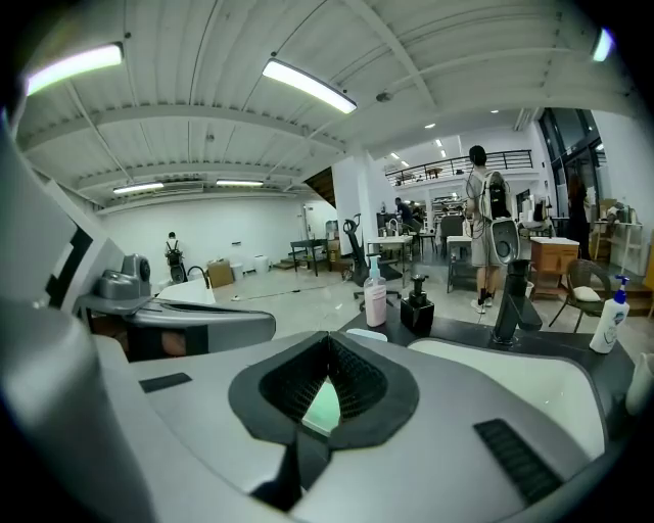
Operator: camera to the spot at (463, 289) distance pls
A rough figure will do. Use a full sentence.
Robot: In camera coordinates, the spot at (463, 289) has a depth of 73 in.
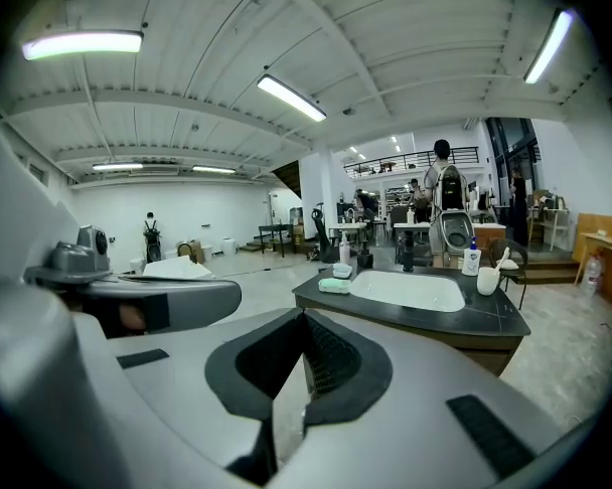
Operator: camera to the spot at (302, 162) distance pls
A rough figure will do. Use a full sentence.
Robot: In camera coordinates, the spot at (302, 162) has a depth of 150 in.
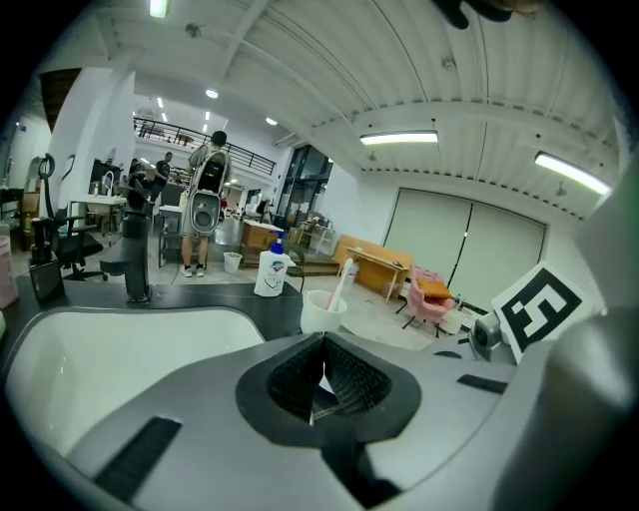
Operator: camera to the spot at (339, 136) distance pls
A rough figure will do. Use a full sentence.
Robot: In camera coordinates, the spot at (339, 136) has a depth of 98 in.
